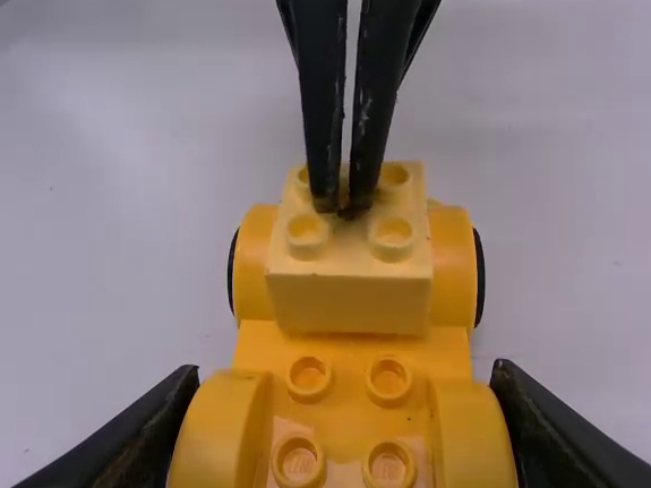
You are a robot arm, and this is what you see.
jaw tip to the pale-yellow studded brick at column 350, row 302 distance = 2.2 cm
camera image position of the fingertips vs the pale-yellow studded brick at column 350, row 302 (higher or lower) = lower
